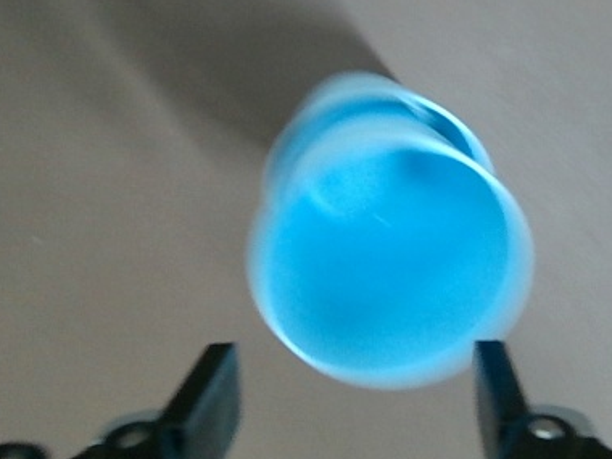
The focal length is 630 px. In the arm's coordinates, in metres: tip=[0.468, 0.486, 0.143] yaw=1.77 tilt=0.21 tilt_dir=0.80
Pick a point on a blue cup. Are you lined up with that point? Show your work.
Blue cup: pixel (388, 252)
Where the gripper would land: (339, 196)
Offset right in the picture ≈ 0.019 m
Offset up in the picture ≈ -0.020 m
Picture right, in the arm's axes = (cos(yaw), sin(yaw)) = (cos(1.77), sin(1.77)) = (-0.198, 0.980)
Picture up, in the arm's axes = (-sin(yaw), cos(yaw)) = (-0.980, -0.198)
Move = offset right × picture right + offset up × picture up = 0.019 × (-0.198, 0.980) + (-0.020) × (-0.980, -0.198) = (0.016, 0.023) m
Goal = tip + move = (0.468, 0.486) + (0.016, 0.023) = (0.484, 0.509) m
Distance to move = √(0.016² + 0.023²) = 0.028 m
Lined up (within 0.02 m)? 0.028 ≥ 0.02, so no
